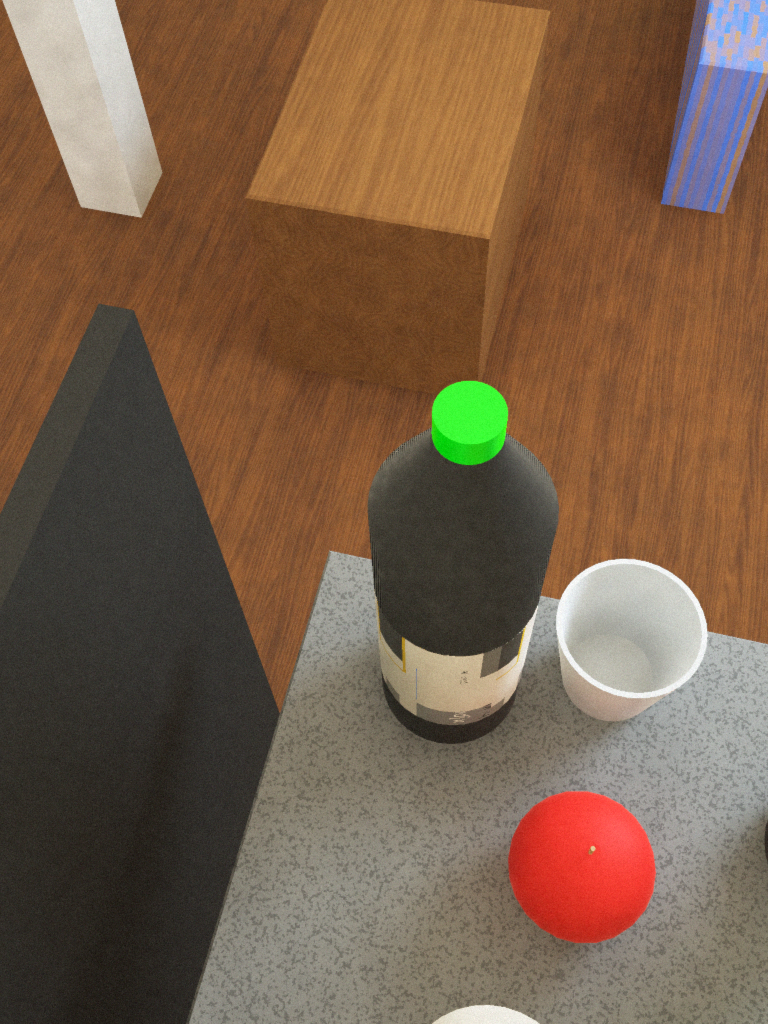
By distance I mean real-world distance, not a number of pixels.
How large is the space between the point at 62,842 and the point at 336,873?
16.1 cm

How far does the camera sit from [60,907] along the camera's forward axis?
0.646m

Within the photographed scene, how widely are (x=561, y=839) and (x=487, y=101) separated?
124.2 centimetres

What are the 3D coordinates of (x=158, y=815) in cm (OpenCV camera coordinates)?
(-16.7, 22.5, 80.7)

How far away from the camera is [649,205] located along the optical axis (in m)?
1.980

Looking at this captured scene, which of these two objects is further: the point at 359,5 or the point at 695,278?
the point at 695,278

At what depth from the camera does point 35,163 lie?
207.3cm

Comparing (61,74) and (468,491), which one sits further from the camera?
(61,74)

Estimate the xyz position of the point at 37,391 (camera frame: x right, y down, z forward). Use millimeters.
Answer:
(-580, -202, 1823)

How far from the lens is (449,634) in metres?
0.524

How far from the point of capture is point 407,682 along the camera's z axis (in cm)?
61.1

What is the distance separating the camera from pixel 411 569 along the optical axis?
1.580ft

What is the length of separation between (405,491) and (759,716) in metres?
0.344

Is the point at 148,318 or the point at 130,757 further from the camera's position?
the point at 148,318

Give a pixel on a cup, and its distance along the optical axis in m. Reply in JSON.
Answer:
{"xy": [627, 637], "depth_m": 0.709}

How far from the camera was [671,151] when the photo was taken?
1985 mm

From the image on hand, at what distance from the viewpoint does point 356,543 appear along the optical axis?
5.487ft

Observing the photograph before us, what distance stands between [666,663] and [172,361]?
1.331 metres
